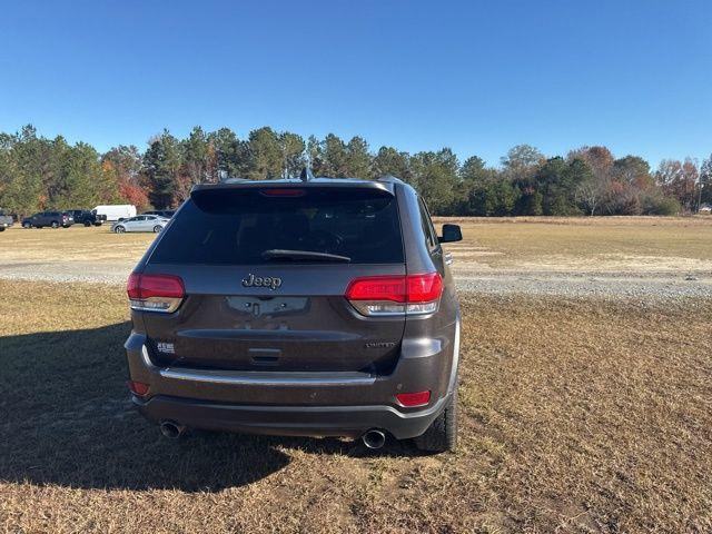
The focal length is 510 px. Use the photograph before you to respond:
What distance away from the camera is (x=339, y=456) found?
3.43m

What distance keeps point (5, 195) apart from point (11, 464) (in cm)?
7443

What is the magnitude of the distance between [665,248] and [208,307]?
23671 mm

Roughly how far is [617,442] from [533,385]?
1150 millimetres

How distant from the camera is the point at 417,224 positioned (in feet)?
9.73

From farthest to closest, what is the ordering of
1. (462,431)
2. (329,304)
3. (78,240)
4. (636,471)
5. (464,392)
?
(78,240) > (464,392) > (462,431) > (636,471) > (329,304)

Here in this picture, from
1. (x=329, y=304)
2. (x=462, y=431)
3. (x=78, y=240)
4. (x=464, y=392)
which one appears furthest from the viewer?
(x=78, y=240)

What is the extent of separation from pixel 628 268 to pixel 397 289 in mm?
13746

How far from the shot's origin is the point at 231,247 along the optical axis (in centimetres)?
285

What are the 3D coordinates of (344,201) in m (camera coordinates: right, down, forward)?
(-0.07, -0.37, 2.95)

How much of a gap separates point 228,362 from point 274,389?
31 cm

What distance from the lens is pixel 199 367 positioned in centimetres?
278

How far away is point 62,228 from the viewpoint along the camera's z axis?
167 feet

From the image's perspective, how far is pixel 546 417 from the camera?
3.97 m

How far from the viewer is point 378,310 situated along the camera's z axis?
2.63 meters

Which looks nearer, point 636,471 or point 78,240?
point 636,471

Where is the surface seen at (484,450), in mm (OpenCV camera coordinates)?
(868, 1237, 3479)

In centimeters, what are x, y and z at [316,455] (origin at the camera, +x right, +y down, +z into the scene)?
(-26, 126, 343)

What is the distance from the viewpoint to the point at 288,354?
2668 mm

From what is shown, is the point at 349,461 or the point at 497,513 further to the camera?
the point at 349,461

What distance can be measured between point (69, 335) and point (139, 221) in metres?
38.6

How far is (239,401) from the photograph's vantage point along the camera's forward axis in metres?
2.67

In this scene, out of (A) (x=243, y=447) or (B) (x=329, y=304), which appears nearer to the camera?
(B) (x=329, y=304)
